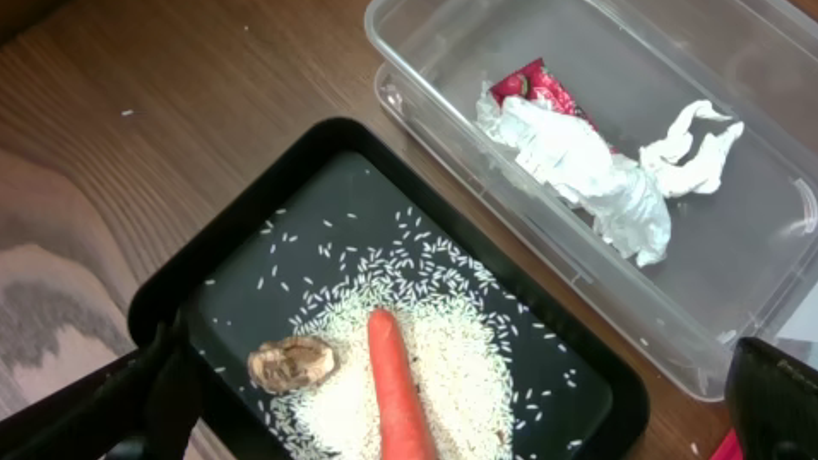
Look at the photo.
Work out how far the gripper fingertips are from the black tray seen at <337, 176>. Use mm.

310 mm

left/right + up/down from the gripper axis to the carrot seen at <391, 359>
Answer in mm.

43 mm left and 179 mm down

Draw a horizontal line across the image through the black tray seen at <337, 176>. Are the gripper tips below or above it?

below

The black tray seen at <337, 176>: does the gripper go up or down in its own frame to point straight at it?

down

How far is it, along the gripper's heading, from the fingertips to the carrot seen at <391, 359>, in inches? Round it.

7 in

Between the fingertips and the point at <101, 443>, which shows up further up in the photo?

the fingertips

